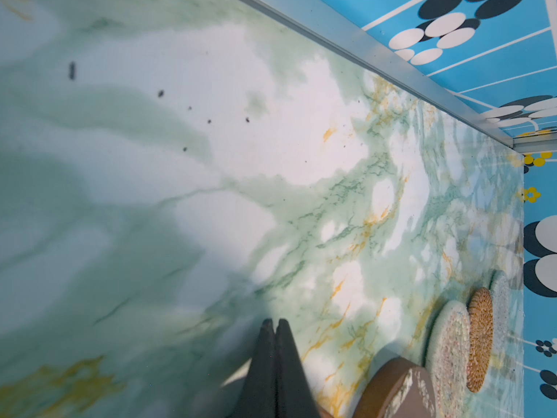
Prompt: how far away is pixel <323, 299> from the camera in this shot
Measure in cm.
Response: approx. 12.3 cm

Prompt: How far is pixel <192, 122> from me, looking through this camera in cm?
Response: approx. 7.8 cm

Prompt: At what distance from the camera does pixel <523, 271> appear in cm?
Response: approx. 54.1 cm

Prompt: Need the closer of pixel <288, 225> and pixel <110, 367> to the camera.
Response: pixel <110, 367>

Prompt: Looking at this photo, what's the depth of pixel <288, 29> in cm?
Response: approx. 10.1 cm

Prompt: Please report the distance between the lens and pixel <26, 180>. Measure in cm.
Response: approx. 5.4 cm

